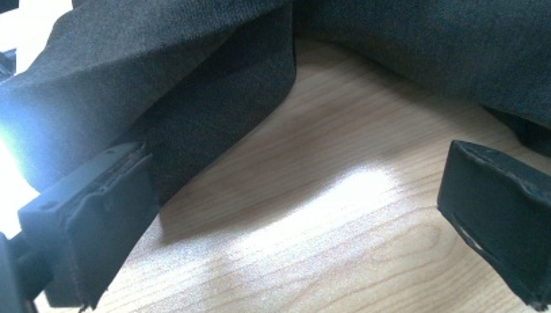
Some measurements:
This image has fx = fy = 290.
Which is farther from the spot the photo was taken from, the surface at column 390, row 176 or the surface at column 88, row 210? the surface at column 390, row 176
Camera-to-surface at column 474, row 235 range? 7.5 cm
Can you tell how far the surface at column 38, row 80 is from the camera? 7.6 cm
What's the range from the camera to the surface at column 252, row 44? 10.6 cm
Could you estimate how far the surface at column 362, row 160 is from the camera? 13.8 cm
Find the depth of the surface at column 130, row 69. 7.6 cm
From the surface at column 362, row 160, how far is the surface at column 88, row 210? 11.1 cm
